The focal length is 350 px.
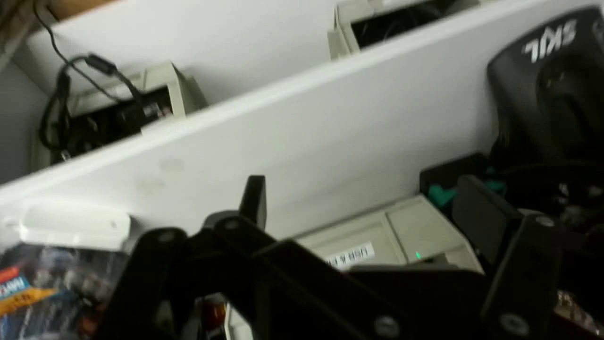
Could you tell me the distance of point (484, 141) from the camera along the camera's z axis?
1.133ft

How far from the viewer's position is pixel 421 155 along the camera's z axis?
0.338 meters

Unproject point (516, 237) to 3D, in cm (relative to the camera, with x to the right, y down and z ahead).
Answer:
(6.1, 1.9, 9.9)

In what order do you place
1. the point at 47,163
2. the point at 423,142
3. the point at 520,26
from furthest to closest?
the point at 47,163
the point at 423,142
the point at 520,26

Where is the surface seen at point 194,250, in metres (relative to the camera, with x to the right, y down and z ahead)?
(-0.034, 0.025, 0.109)

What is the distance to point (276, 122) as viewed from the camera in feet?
0.889

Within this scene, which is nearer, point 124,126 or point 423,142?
point 423,142

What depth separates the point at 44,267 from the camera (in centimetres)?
26.7

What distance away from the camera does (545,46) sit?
26.6cm

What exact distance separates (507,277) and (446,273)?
16 millimetres

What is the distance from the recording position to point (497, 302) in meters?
0.071

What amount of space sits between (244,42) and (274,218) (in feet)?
1.063

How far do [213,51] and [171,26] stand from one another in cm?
6.8

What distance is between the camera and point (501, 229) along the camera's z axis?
0.128m

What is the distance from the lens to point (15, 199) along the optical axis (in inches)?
10.24

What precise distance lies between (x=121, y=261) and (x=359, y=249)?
8.21 inches

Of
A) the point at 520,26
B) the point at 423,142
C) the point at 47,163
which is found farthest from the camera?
the point at 47,163

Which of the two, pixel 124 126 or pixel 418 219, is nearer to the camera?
pixel 418 219

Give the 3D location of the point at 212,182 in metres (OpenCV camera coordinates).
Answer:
(-0.079, 0.009, 0.301)

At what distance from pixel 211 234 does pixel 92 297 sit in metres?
0.232

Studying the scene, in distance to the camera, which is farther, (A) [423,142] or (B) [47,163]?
(B) [47,163]

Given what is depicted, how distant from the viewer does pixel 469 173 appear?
1.123 ft

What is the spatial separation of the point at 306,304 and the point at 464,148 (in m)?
0.315
